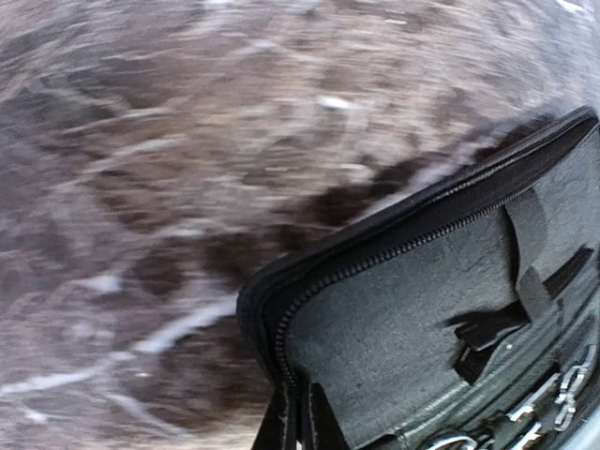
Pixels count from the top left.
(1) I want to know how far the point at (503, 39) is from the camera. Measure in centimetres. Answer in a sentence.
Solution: The photo places the point at (503, 39) at a depth of 11.7 cm.
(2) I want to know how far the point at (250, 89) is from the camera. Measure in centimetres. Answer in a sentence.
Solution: The photo places the point at (250, 89) at a depth of 9.3 cm.
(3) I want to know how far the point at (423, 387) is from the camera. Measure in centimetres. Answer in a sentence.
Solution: The photo places the point at (423, 387) at a depth of 11.8 cm.
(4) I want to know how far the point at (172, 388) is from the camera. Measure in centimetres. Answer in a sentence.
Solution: The photo places the point at (172, 388) at a depth of 9.5 cm.
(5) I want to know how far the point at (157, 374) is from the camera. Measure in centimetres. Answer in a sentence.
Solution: The photo places the point at (157, 374) at a depth of 9.4 cm.
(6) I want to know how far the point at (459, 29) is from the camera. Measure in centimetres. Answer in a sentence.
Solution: The photo places the point at (459, 29) at a depth of 11.0 cm.
